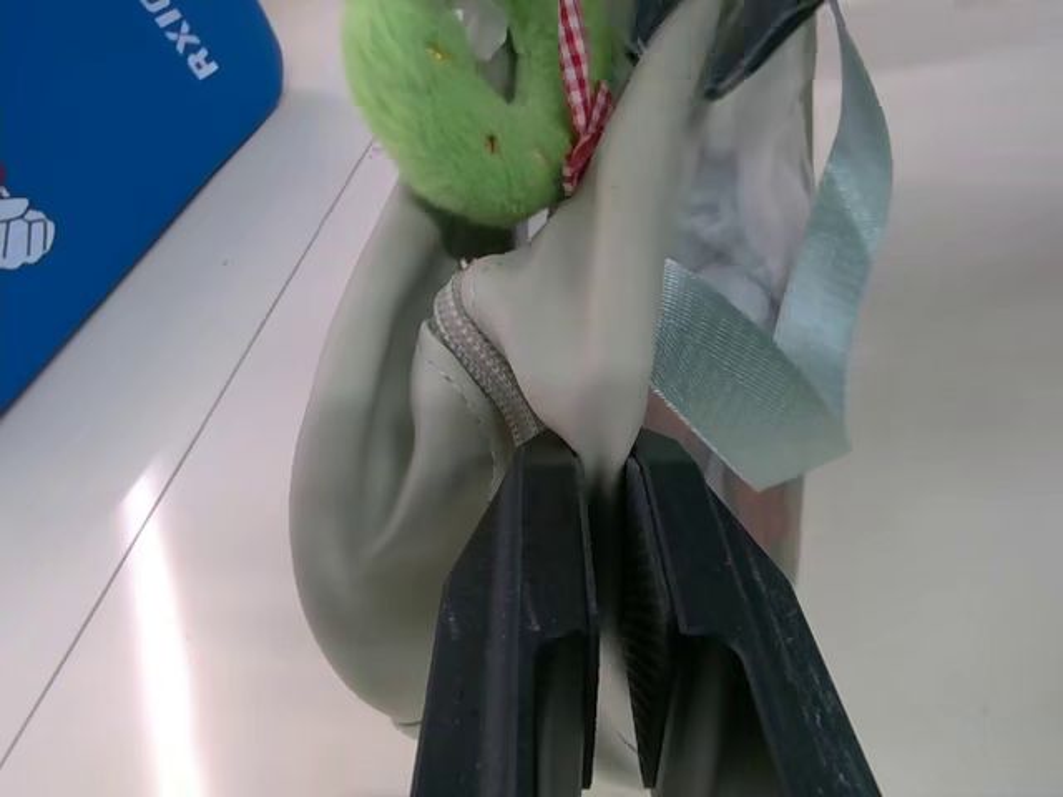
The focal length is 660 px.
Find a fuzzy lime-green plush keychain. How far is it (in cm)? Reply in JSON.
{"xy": [482, 153], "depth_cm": 9.9}
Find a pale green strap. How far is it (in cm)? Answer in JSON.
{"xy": [761, 397], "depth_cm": 10.9}
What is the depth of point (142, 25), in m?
0.377
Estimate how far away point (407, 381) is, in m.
0.097
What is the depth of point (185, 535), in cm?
28.3
